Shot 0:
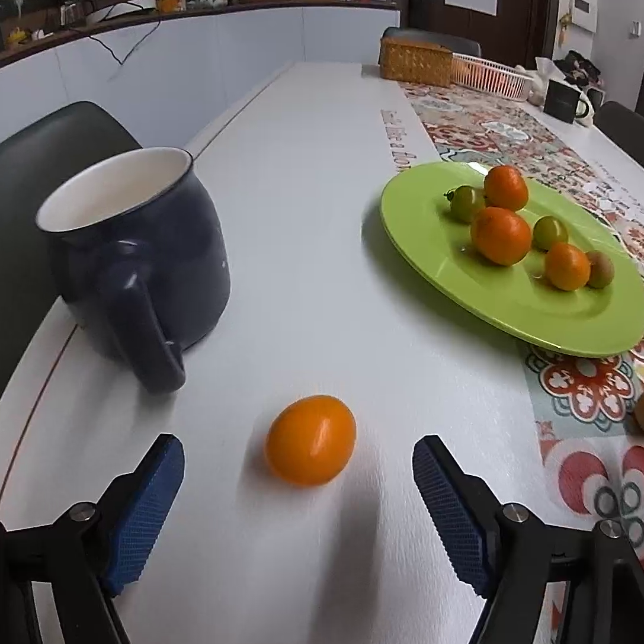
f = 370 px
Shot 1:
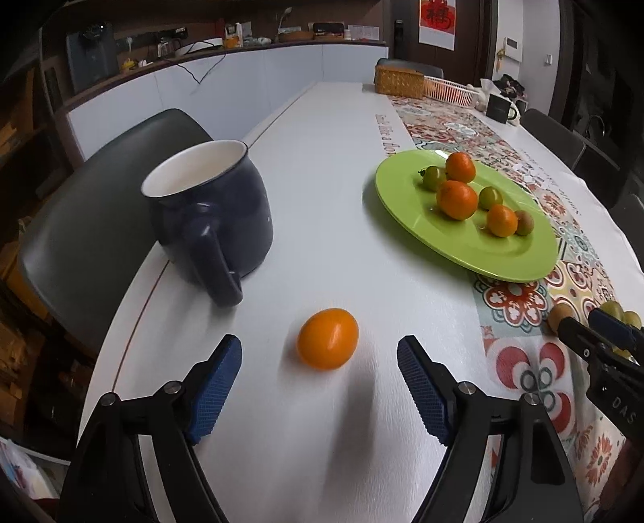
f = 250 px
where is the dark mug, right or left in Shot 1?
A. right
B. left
B.
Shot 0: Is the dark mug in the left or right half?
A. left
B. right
A.
